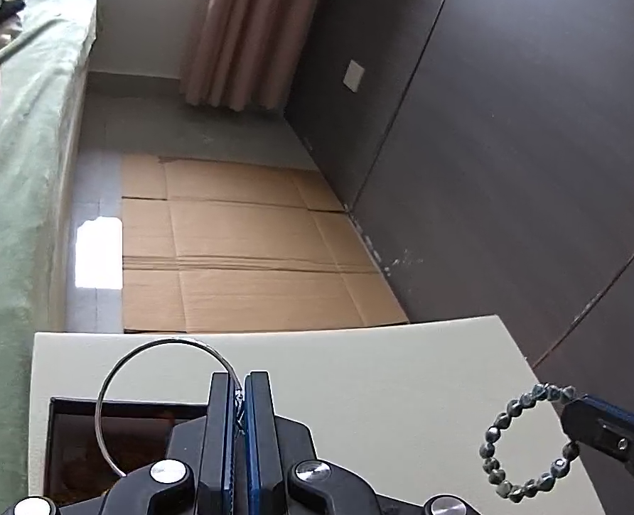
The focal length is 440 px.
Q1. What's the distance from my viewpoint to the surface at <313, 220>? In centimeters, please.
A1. Its depth is about 128.3 cm.

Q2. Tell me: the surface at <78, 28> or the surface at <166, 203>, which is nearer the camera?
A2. The surface at <78, 28> is nearer.

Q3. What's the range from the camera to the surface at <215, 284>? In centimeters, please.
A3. Depth: 96.1 cm.

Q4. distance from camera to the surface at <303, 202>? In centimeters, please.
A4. Close to 134.1 cm.

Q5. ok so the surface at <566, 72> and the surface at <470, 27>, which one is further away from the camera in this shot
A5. The surface at <470, 27>.

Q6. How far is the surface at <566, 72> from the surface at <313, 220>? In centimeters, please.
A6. The distance is about 81.6 cm.

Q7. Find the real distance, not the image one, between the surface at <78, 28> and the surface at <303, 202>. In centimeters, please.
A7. Around 81.6 cm.

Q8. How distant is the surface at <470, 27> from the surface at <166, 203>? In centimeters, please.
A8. I get 90.4 cm.

